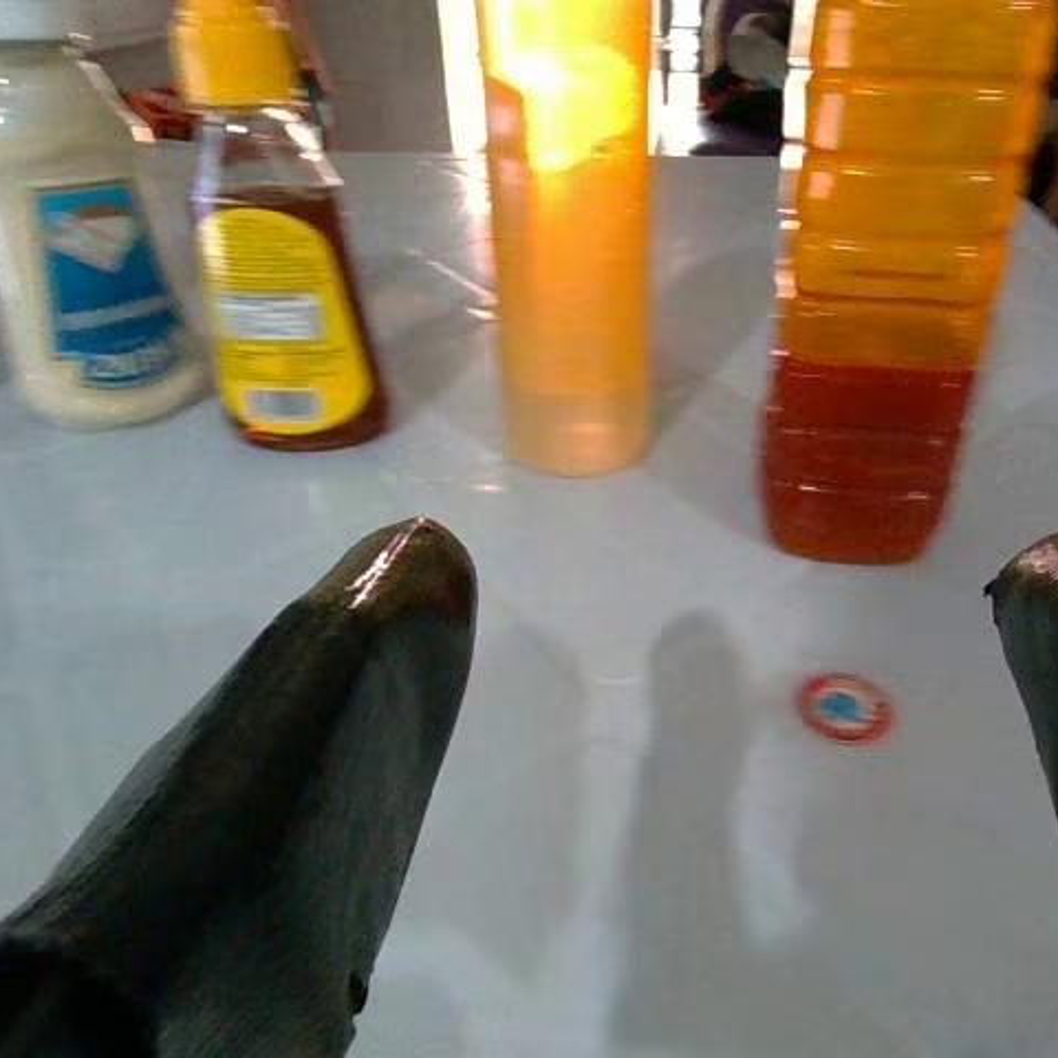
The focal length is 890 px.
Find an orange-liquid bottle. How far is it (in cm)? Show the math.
Position in the image: (904, 263)
Opposite edges: (784, 255), (999, 291)
Size in the image = √((999 − 784)² + (291 − 255)²) = 218 px
Real size ≈ 5.4 cm
Distance from the camera = focal length × real size ÷ size in the image = 890 × 5.4 ÷ 218 = 22.0 cm
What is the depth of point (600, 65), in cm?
23.4
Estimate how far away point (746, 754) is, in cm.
19.4
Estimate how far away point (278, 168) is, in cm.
26.5
